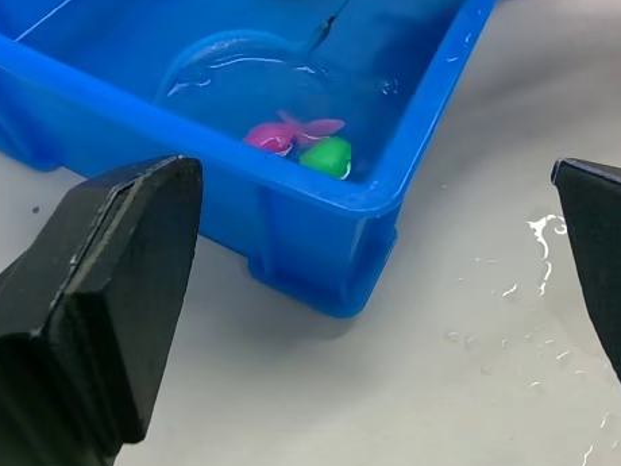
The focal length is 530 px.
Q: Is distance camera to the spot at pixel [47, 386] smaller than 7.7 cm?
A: yes
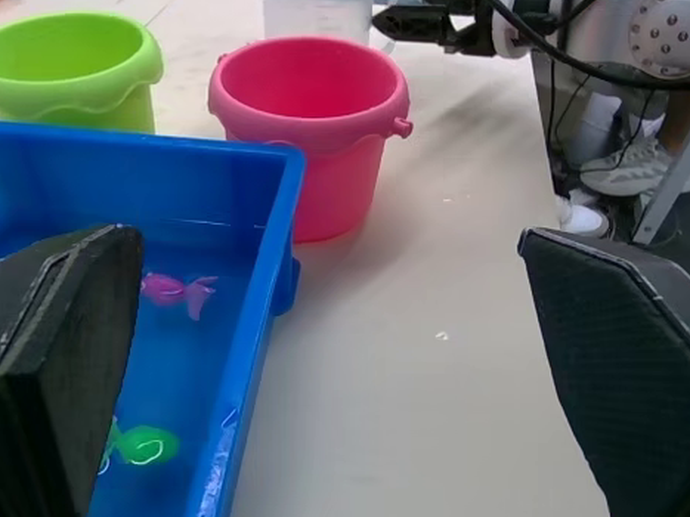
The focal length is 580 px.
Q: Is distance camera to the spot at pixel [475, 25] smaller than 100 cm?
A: yes
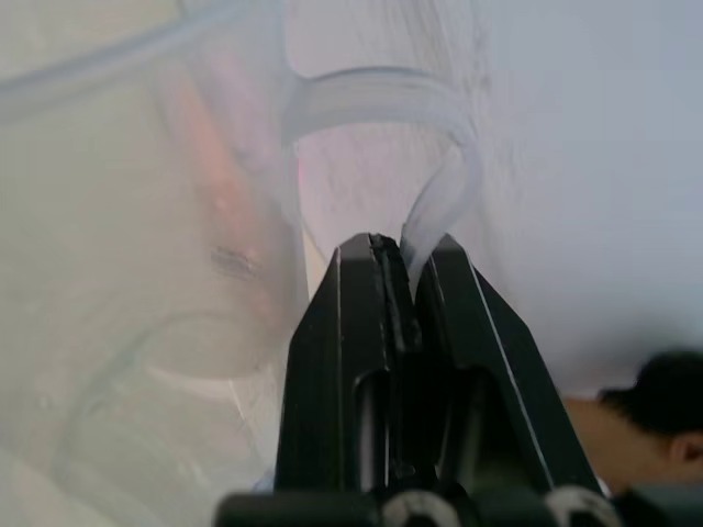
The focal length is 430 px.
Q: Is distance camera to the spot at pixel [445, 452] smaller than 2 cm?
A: no
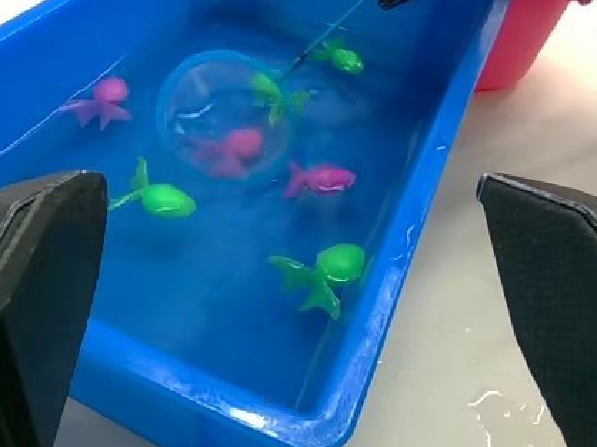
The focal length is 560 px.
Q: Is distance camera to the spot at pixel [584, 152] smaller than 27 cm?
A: no
